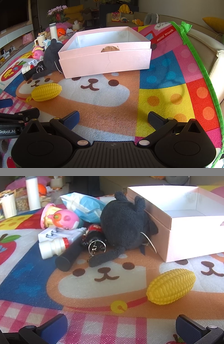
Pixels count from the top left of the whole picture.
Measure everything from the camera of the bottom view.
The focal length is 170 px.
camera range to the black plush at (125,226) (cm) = 22
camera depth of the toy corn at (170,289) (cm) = 16
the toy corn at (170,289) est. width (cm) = 3
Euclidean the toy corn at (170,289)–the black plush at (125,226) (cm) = 11
